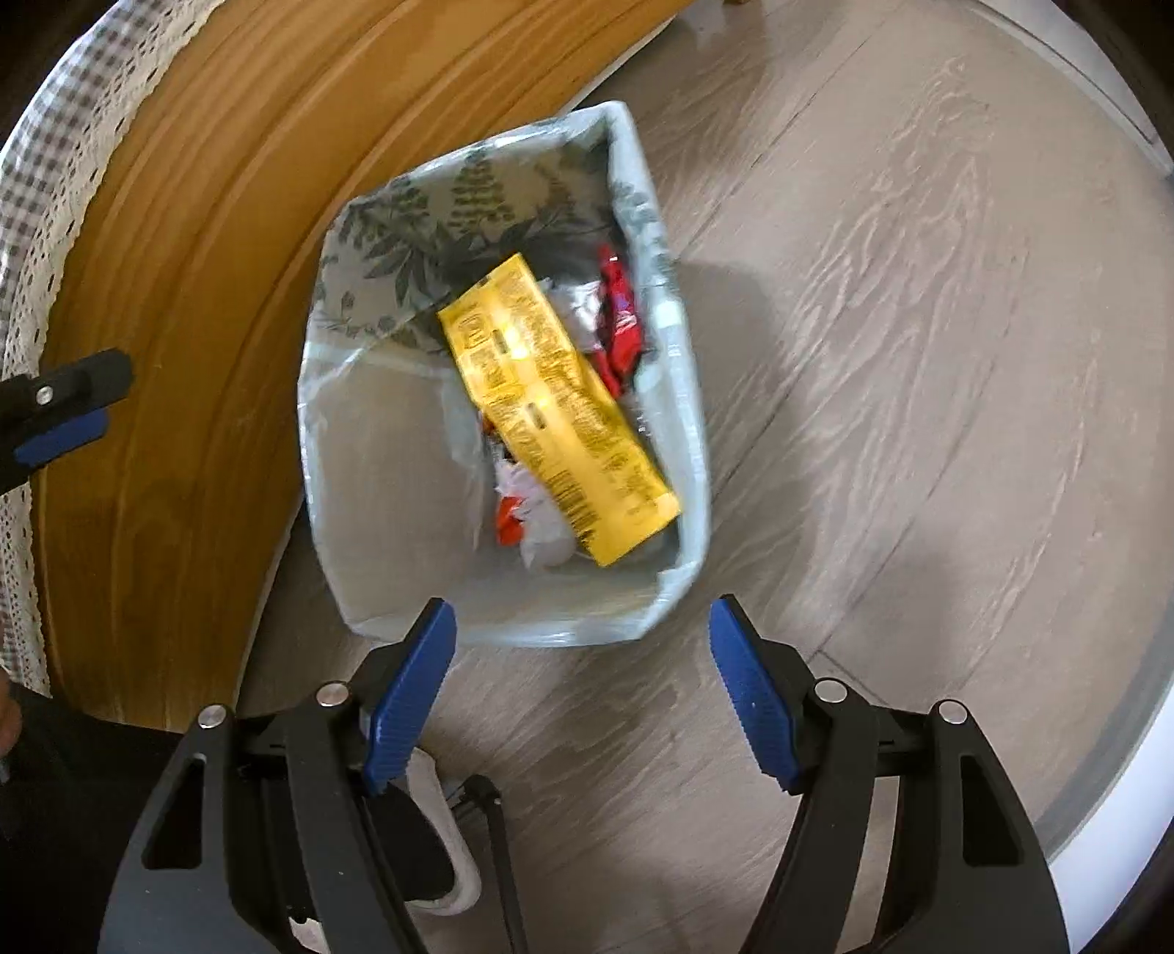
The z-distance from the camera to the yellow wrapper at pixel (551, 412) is 33.3 cm.
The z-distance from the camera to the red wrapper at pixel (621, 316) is 32.0 cm.
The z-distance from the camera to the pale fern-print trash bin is 28.8 cm.
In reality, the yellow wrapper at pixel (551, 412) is 8.9 cm wide.
